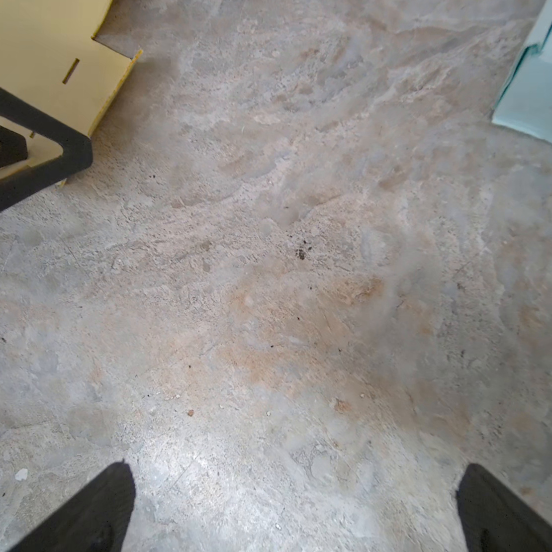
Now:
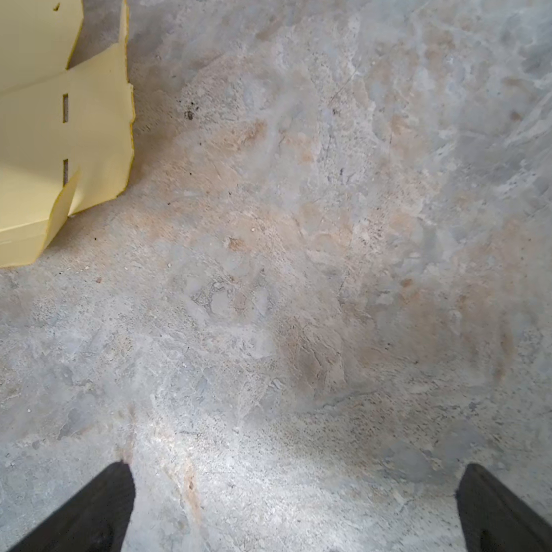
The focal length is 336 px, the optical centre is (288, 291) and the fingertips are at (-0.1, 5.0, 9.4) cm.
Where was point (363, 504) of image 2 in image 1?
out of view
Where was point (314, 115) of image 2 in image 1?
[436, 285]
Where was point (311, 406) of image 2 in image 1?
out of view
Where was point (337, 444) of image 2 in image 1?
out of view
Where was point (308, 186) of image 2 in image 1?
[425, 361]
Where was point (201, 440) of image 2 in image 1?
out of view
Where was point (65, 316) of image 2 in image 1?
[151, 444]
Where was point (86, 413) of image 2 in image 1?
out of view
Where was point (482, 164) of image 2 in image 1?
out of view
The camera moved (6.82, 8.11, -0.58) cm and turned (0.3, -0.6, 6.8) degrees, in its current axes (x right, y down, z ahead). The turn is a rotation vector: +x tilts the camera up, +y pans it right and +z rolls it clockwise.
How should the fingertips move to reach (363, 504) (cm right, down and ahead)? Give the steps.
In image 1: out of view, so can't triangulate
Estimated depth ≈ 15.7 cm
Right of the camera ≈ 3.6 cm
Down from the camera ≈ 9.3 cm
Offset = (right, down, depth) - fingertips = (3.6, 9.3, 15.7) - (-0.1, 5.0, 9.4) = (3.7, 4.3, 6.3) cm
Is that point where the fingertips would close? no
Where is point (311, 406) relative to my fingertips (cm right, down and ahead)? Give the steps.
In image 1: out of view, so can't triangulate
Estimated depth ≈ 16.8 cm
Right of the camera ≈ 1.2 cm
Down from the camera ≈ 5.4 cm
Offset = (right, down, depth) - fingertips = (1.2, 5.4, 16.8) - (-0.1, 5.0, 9.4) = (1.3, 0.4, 7.4) cm
Is that point where the fingertips would close? no
